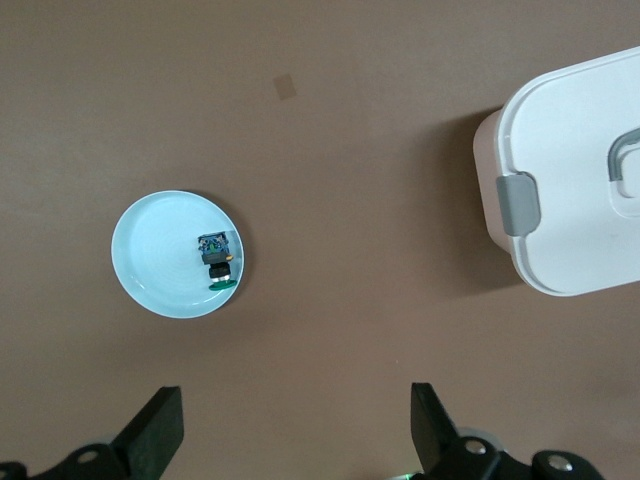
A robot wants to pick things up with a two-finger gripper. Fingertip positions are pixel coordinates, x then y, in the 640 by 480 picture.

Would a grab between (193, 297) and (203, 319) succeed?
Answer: Yes

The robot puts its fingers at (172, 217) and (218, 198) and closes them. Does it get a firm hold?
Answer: No

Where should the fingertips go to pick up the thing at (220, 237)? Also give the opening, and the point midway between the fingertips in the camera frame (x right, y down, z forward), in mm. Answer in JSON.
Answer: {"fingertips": [[199, 253], [250, 248]], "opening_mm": 73, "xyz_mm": [-140, 9, 551]}

